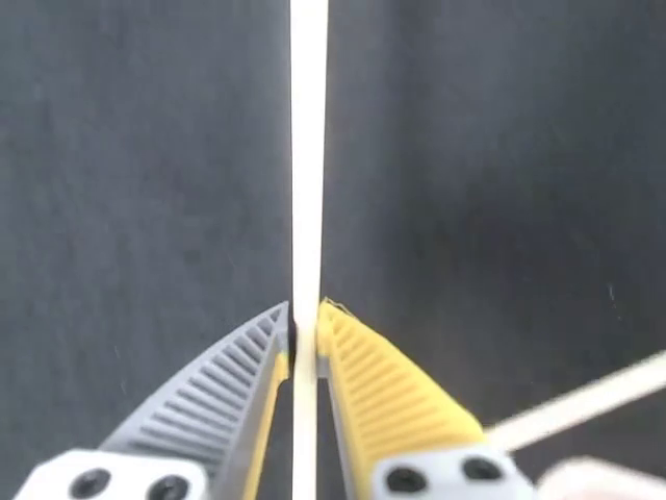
> From the point at <225, 416>, how far is the pale chopstick at <309, 146>?
A) 3.6 cm
B) 6.3 cm
B
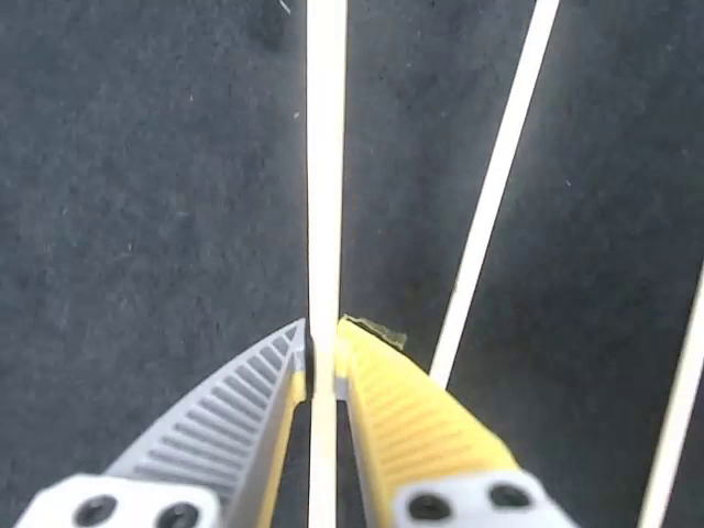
> From the point at <536, 276>, how far is the wooden chopstick at <327, 165>?
A) 5.2 cm
B) 13.3 cm
C) 8.3 cm
D) 3.3 cm
C
